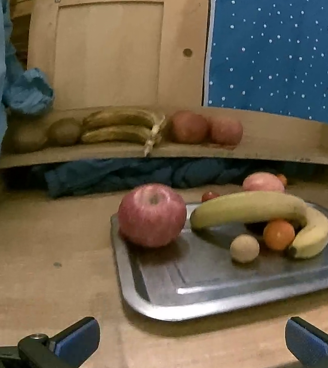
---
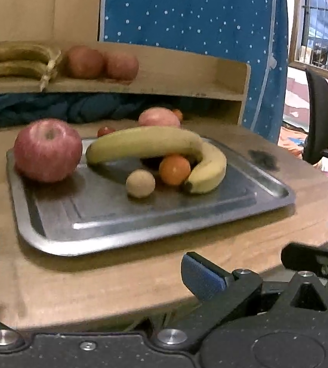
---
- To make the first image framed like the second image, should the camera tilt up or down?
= down
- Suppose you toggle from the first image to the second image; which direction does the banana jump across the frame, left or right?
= left
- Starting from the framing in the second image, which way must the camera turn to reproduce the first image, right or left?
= left
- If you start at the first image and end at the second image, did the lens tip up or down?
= down
